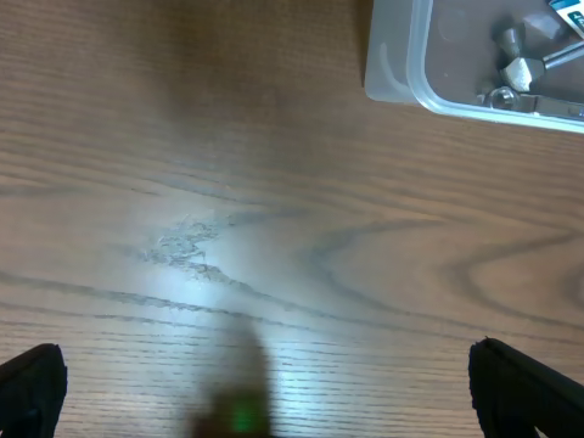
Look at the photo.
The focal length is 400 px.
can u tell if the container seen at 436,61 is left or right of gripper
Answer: right
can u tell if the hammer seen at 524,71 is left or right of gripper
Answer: right
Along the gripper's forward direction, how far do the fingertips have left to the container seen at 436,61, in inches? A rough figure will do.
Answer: ~8 inches
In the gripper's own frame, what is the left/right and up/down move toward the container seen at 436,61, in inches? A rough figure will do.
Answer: right 4 inches, up 2 inches
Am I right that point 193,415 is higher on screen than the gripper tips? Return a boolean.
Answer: false
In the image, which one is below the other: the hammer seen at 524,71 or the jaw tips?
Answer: the jaw tips
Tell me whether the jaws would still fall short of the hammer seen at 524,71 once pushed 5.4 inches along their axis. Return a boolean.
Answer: true
